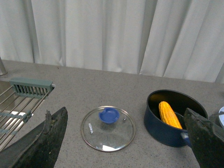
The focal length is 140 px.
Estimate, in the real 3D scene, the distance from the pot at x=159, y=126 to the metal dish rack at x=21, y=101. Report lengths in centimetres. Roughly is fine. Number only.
57
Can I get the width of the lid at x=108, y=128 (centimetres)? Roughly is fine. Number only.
17
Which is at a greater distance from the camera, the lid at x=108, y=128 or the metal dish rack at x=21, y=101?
metal dish rack
